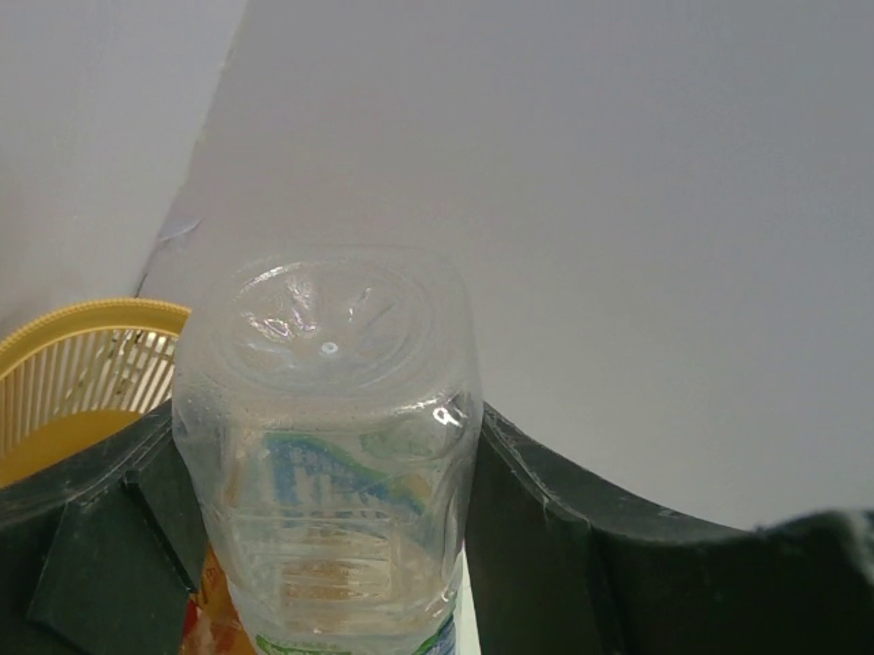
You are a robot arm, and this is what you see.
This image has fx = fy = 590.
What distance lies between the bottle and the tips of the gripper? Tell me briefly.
About 3.5 centimeters from the bottle.
